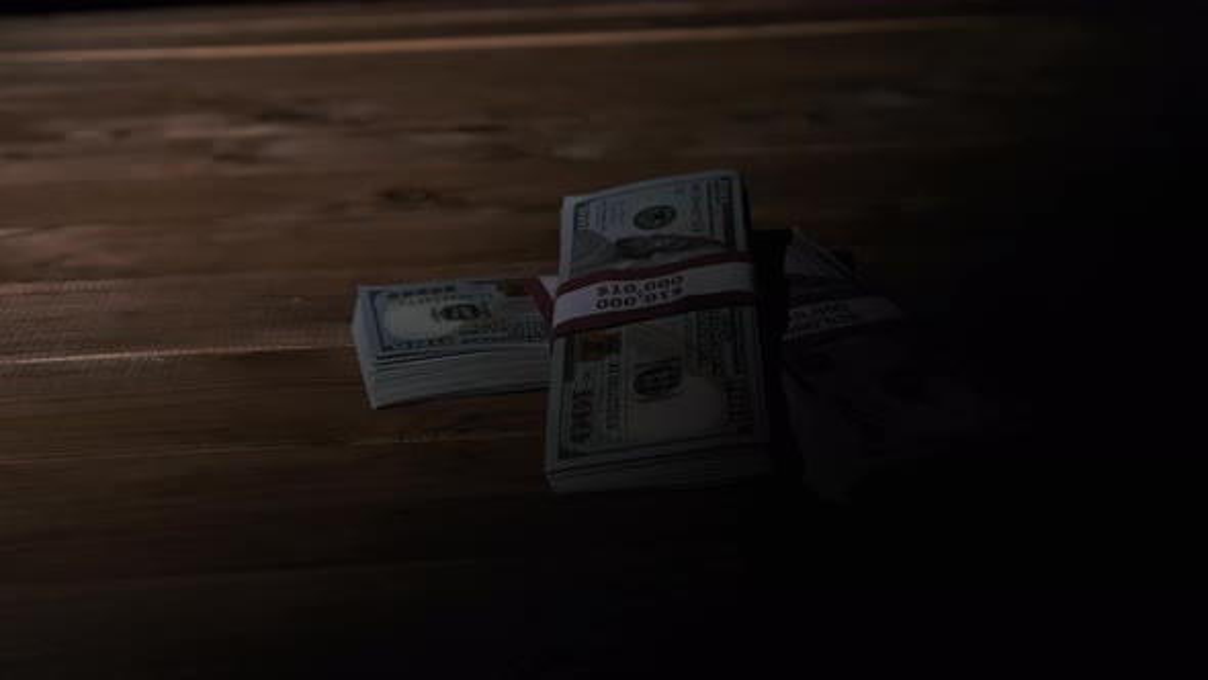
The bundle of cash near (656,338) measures 7 cm across.
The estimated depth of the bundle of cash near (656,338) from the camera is 71 cm.
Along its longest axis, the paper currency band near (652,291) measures 7 cm.
